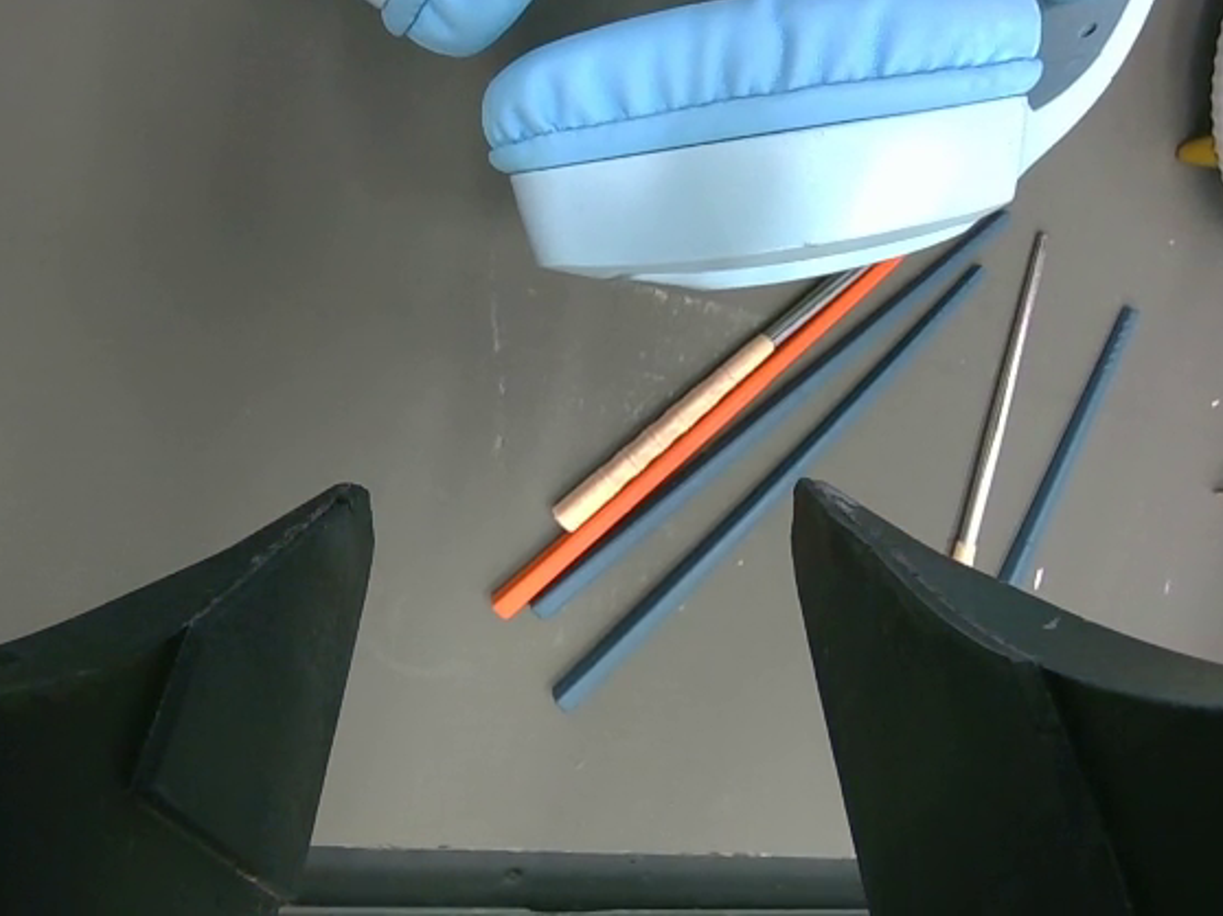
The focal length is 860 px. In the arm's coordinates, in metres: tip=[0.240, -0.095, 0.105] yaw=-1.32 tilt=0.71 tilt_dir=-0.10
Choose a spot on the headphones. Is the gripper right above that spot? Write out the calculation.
Headphones: at (803, 132)
Spot straight below the gripper: (486, 395)
Error right in the picture ~ 0.041 m
Error up in the picture ~ 0.062 m
Picture right, in the arm's axes = (cos(yaw), sin(yaw)) = (cos(-1.32), sin(-1.32)) = (0.248, -0.969)
Picture up, in the arm's axes = (-sin(yaw), cos(yaw)) = (0.969, 0.248)
Move = error right * picture right + error up * picture up = 0.041 * (0.248, -0.969) + 0.062 * (0.969, 0.248) = (0.070, -0.024) m
Target = tip + move = (0.240, -0.095) + (0.070, -0.024) = (0.310, -0.119) m
Distance to move = sqrt(0.070**2 + (-0.024)**2) = 0.074 m
Lined up (within 0.02 m)? 0.074 >= 0.02, so no
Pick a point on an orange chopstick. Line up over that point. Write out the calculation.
Orange chopstick: at (529, 581)
Spot straight below the gripper: (486, 395)
Error right in the picture ~ 0.011 m
Error up in the picture ~ -0.055 m
Picture right, in the arm's axes = (cos(yaw), sin(yaw)) = (cos(-1.32), sin(-1.32)) = (0.248, -0.969)
Picture up, in the arm's axes = (-sin(yaw), cos(yaw)) = (0.969, 0.248)
Move = error right * picture right + error up * picture up = 0.011 * (0.248, -0.969) + (-0.055) * (0.969, 0.248) = (-0.051, -0.024) m
Target = tip + move = (0.240, -0.095) + (-0.051, -0.024) = (0.189, -0.119) m
Distance to move = sqrt((-0.051)**2 + (-0.024)**2) = 0.056 m
Lined up already (within 0.02 m)? 0.056 >= 0.02, so no
